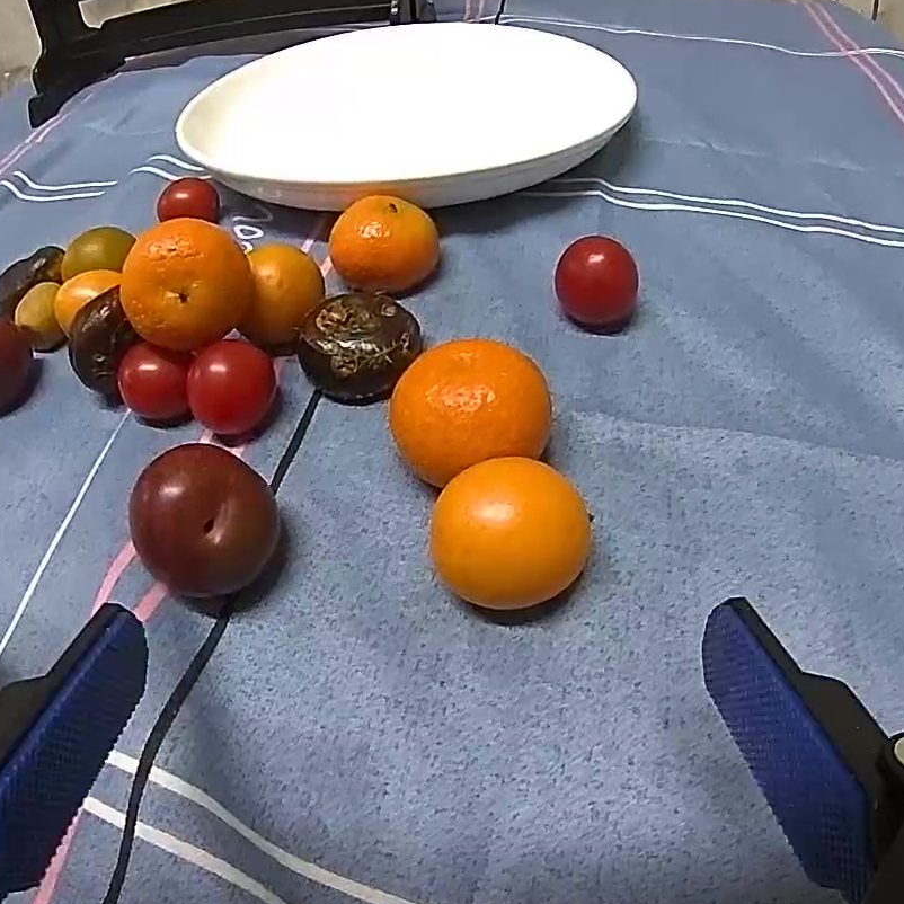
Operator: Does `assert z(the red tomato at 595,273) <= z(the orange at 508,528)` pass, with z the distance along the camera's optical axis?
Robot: no
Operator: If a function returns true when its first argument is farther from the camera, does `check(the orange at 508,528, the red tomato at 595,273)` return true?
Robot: no
